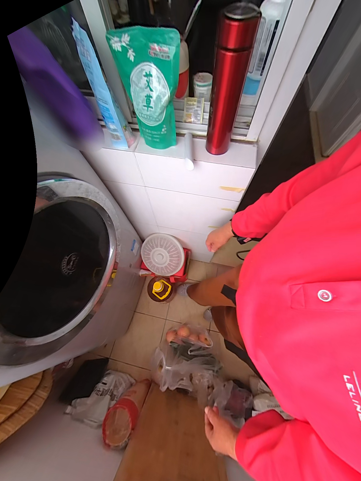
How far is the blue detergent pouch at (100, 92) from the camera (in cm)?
39.0
